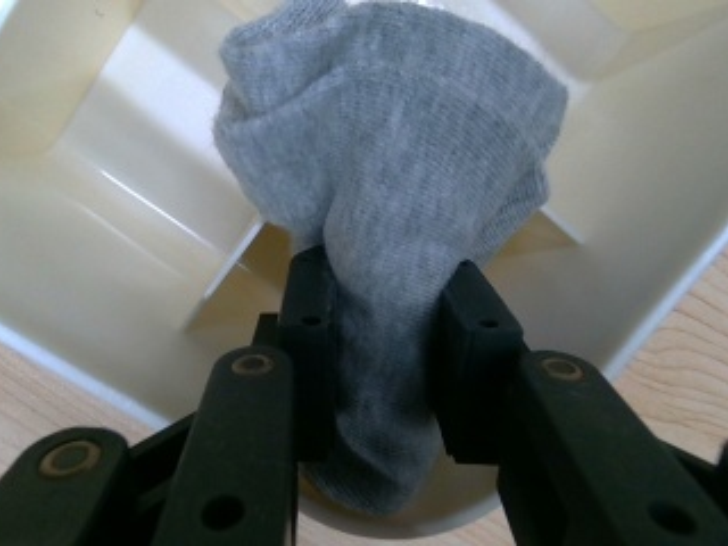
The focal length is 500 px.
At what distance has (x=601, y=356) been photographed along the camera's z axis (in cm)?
8.3

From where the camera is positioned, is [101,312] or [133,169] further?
[133,169]

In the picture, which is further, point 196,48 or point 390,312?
point 196,48

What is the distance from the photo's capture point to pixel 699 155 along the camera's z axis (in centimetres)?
9.4

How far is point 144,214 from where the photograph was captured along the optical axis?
135 mm

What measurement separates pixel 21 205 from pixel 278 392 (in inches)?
2.97

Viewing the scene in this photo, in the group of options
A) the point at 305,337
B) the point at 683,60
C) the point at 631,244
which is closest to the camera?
the point at 305,337

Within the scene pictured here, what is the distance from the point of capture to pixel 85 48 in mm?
114

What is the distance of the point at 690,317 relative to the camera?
173mm

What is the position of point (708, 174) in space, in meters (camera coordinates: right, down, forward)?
(0.060, -0.017, 0.089)

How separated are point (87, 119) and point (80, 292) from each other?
66 mm

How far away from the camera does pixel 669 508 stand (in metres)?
0.048

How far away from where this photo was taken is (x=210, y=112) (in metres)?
0.134

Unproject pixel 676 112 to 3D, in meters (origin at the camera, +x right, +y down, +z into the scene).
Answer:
(0.066, -0.034, 0.107)

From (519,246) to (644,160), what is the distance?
3.1 centimetres

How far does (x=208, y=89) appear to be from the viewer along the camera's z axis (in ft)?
0.435

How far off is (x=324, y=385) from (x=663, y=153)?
0.083 metres

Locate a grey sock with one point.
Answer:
[392,171]
